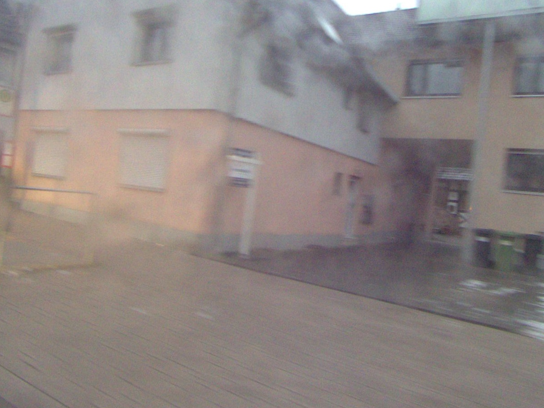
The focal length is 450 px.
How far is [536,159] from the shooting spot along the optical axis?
15.9 meters

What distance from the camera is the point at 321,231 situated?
13.0 meters

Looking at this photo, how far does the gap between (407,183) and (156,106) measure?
11691 millimetres

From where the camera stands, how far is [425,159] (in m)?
19.9

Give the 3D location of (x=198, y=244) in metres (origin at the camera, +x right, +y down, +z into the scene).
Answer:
(-1.44, 0.78, 9.19)

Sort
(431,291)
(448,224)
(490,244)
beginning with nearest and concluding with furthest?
1. (431,291)
2. (490,244)
3. (448,224)

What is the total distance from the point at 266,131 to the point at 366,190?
5993 mm

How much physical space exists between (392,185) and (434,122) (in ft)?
10.4

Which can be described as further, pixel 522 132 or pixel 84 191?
pixel 522 132

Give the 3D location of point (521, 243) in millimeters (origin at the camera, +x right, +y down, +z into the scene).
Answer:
(7604, 1179, 12853)

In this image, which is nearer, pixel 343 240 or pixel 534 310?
pixel 534 310

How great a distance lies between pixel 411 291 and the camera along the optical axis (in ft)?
24.8

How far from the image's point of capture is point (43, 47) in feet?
43.4

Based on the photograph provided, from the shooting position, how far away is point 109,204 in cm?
1111

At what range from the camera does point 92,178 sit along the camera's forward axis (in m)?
11.6

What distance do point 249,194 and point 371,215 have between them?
6833 mm

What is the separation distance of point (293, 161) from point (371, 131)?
466 cm

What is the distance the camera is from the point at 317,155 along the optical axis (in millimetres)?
12436

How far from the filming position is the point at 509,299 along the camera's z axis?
7.57m

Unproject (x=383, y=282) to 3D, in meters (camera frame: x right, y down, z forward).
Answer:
(2.11, 1.42, 8.20)

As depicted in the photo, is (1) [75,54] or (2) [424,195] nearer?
(1) [75,54]

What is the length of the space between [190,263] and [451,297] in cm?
498

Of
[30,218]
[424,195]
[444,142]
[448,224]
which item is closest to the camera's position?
[30,218]
